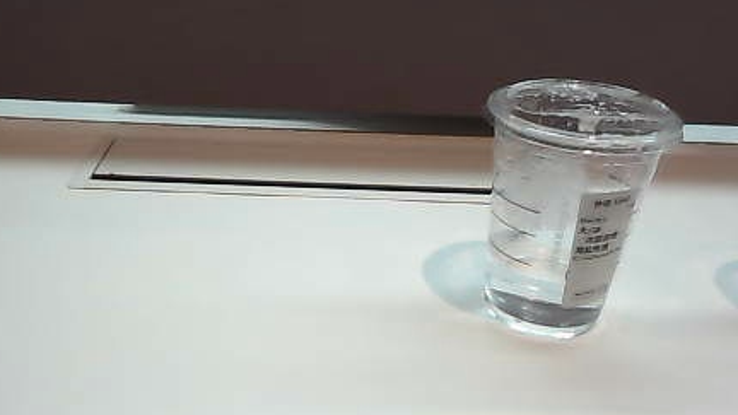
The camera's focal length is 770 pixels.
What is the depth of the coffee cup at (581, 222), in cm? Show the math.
Physical size: about 13.8 cm
Edge pixels: (579, 334), (585, 83)
Size in pixels = sqrt((585 - 579)^2 + (334 - 83)^2) = 251 px
Distance = focal length * physical size / size in pixels = 770 * 13.8 / 251 = 42.3 cm
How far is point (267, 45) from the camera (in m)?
0.689
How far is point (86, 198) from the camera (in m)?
0.589
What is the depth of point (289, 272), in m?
0.496
